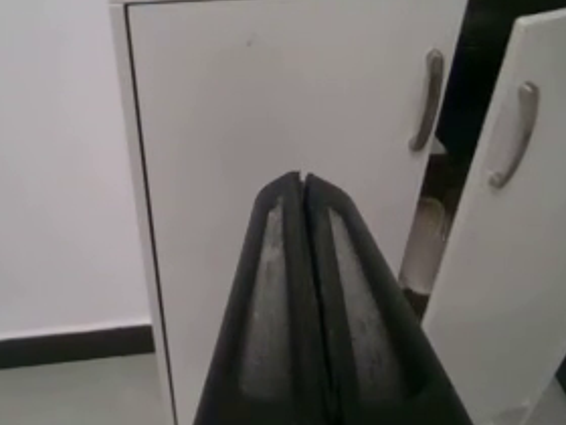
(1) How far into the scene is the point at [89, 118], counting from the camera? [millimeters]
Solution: Around 803 mm.
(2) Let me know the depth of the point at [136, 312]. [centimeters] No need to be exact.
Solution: Around 106 cm.
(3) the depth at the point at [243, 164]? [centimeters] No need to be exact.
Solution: Around 53 cm.
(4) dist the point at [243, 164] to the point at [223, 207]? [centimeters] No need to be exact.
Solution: Around 5 cm.
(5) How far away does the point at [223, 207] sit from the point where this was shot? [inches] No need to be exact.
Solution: Around 22 in.
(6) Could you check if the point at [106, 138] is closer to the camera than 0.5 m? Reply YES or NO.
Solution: NO.
